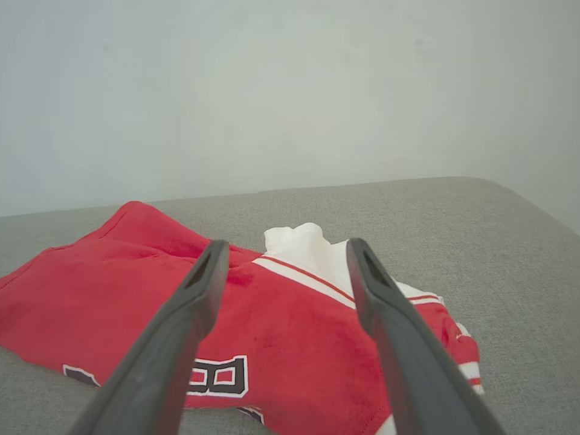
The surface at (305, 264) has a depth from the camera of 0.238 m.
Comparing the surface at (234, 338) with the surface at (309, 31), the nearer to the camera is the surface at (234, 338).
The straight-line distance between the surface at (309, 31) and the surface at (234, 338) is 0.539 m.
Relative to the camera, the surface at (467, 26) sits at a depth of 0.522 m.
